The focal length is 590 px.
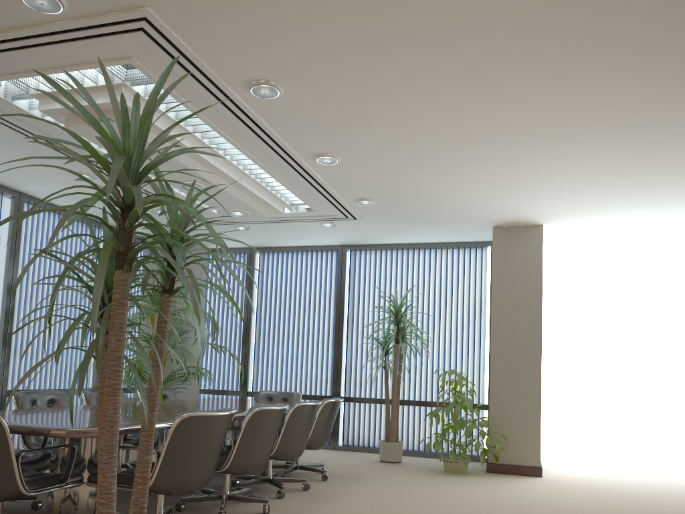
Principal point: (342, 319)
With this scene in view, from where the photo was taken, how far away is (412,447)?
27.5 feet

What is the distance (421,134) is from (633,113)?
4.98 feet

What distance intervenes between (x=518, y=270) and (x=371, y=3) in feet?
15.7

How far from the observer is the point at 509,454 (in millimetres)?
7101

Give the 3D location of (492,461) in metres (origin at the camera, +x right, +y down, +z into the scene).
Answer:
(1.81, 1.72, 7.15)

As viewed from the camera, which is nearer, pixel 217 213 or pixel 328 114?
pixel 328 114

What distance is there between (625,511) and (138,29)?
17.6ft

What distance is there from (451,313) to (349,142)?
161 inches

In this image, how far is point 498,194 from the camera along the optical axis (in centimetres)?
612

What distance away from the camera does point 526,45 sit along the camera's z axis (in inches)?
133

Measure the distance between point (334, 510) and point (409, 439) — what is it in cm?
373

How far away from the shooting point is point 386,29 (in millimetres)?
3269

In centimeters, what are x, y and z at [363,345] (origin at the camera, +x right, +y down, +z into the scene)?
(31, 38, 877)

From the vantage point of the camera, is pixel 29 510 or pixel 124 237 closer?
pixel 124 237

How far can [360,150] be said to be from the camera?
16.6 ft

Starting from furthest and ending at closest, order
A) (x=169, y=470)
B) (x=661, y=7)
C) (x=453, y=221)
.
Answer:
(x=453, y=221) → (x=169, y=470) → (x=661, y=7)

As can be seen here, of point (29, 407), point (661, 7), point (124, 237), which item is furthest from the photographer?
point (29, 407)

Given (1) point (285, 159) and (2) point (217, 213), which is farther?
(2) point (217, 213)

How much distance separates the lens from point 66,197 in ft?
22.7

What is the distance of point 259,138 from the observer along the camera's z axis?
16.0 feet

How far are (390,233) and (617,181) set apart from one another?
3.14m

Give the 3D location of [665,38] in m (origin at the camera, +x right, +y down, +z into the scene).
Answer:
(1.78, -1.55, 3.25)

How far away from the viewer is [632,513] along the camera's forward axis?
5.22 metres
